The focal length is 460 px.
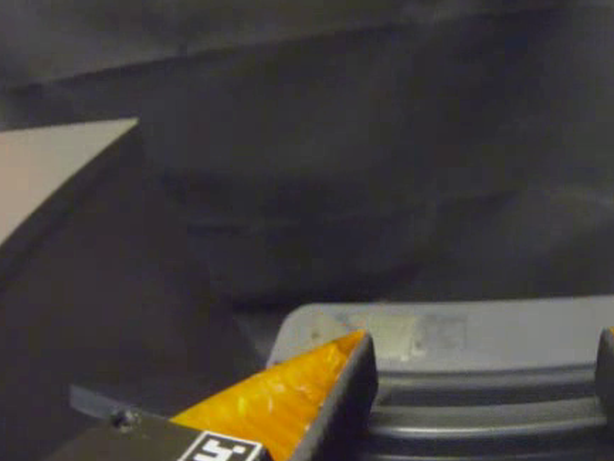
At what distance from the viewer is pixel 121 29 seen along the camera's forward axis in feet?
1.883

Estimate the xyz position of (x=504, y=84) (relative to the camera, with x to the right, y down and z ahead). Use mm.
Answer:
(244, -215, 515)

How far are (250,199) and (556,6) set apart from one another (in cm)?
56.1

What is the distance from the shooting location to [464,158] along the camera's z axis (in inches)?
24.01

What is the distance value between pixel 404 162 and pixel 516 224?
0.217 metres

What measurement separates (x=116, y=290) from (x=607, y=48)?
1.983 feet

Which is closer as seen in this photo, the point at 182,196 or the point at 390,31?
the point at 390,31

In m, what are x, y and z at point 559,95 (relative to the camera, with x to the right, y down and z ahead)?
(0.321, -0.201, 0.502)

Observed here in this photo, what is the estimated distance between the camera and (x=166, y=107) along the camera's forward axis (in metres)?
0.658

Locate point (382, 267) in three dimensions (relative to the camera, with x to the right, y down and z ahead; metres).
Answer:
(0.131, 0.075, 0.808)

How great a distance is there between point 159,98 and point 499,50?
1.635 feet

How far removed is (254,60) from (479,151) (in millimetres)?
345

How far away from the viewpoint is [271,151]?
67.3cm

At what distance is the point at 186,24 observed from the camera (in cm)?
54.8

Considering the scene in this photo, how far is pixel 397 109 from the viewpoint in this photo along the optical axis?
577 mm

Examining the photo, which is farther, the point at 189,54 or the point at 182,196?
the point at 182,196

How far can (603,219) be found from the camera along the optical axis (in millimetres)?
601

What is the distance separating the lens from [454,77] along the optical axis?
0.524m

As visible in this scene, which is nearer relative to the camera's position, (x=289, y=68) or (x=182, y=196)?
(x=289, y=68)

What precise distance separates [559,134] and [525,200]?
5.45 inches

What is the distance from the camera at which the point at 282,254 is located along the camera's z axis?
2.749 ft
